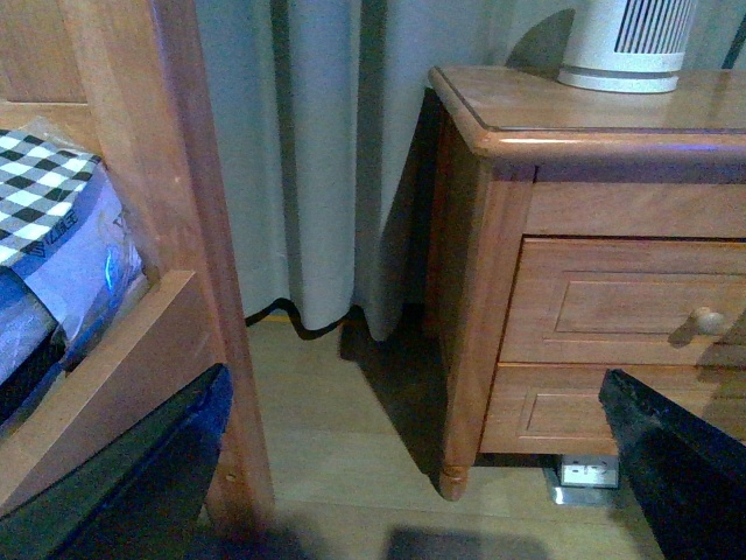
Q1. The checked cloth at [47, 188]: how far in front of the fingers, along the direction the hand points?
A1. 7.1 inches.

Q2. Left or right: which way must the jaws travel to line up with the checked cloth at [47, 188]?
A2. Left.

